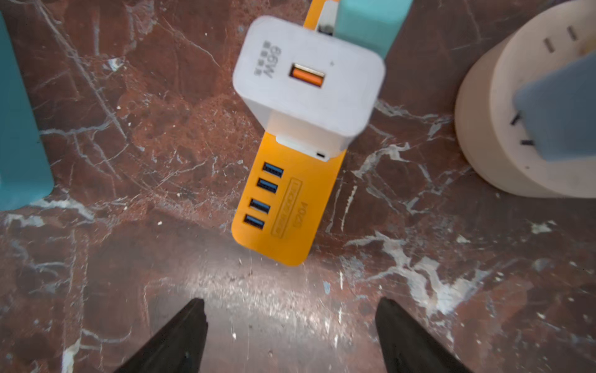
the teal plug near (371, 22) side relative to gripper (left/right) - Right
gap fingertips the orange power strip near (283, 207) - 5 centimetres
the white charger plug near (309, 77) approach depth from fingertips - 2 centimetres
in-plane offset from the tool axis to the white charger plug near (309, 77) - Right 1 centimetre; up 9 centimetres
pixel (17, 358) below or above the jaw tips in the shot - Below
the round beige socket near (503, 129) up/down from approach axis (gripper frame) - Up 6 centimetres
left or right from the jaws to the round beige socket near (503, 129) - Right
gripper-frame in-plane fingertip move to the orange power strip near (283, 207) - Left 1 centimetre / up 2 centimetres
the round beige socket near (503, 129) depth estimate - 12 centimetres
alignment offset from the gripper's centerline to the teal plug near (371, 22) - Right 3 centimetres, then up 10 centimetres
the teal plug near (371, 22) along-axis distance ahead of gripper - 4 centimetres
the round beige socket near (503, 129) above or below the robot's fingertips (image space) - Above
